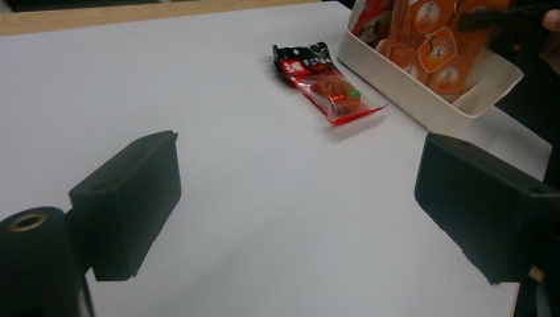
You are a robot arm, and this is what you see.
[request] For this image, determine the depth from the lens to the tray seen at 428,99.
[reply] ~38.1 centimetres
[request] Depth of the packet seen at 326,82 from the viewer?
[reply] ~36.4 centimetres
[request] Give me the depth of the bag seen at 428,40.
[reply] ~39.5 centimetres
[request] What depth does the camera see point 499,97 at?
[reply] ~38.2 centimetres
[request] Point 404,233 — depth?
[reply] ~27.5 centimetres
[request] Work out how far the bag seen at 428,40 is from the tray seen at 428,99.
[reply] ~8.7 centimetres
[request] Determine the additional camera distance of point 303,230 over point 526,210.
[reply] ~17.9 centimetres
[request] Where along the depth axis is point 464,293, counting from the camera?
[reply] ~25.1 centimetres
